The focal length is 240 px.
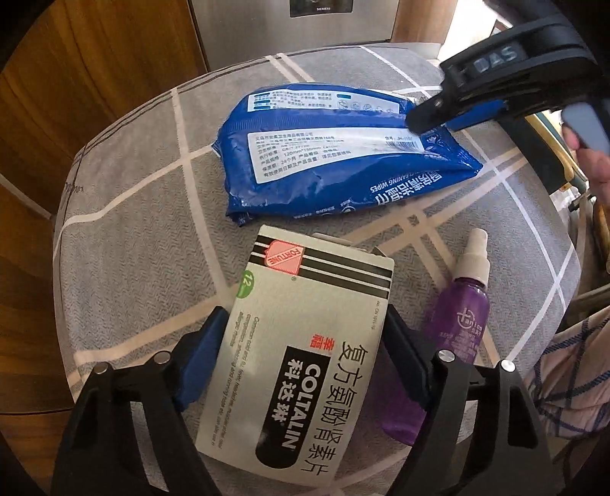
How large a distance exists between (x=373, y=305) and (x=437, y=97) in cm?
12.3

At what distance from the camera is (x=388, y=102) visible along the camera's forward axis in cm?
14.6

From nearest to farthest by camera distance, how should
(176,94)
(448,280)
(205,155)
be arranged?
(448,280)
(205,155)
(176,94)

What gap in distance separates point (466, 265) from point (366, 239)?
6.1 centimetres

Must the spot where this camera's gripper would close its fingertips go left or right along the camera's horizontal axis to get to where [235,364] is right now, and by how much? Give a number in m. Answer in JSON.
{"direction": "left", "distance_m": 0.029}

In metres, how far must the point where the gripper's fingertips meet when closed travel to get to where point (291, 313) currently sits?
0.031

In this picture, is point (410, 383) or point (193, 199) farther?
point (193, 199)

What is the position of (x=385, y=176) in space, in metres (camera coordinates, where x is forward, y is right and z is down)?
(0.124, 0.048, -0.042)

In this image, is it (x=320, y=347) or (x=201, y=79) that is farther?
(x=201, y=79)

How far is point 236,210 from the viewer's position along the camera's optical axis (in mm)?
124

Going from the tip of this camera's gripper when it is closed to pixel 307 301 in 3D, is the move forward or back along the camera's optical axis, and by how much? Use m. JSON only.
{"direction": "back", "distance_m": 0.028}

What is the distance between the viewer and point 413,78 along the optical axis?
19.8 centimetres

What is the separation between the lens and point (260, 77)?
0.192 m

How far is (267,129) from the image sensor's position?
127mm

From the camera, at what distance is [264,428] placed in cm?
8.4

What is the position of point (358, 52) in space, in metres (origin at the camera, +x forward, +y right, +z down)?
(0.215, 0.074, -0.255)

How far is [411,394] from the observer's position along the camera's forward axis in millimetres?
67

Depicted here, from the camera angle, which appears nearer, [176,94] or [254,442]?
[254,442]

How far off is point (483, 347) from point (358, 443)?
0.100m

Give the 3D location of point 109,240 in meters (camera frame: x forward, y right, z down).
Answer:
(0.135, -0.147, -0.008)

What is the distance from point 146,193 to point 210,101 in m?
0.109

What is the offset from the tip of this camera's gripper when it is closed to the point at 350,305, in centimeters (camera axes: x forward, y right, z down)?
(-2.7, 2.2, -1.0)

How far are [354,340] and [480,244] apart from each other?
0.095 metres

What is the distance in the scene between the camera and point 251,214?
0.426 ft

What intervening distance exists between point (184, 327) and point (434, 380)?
0.411ft

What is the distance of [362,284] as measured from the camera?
0.106m

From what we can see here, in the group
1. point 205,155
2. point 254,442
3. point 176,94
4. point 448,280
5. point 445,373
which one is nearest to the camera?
point 445,373
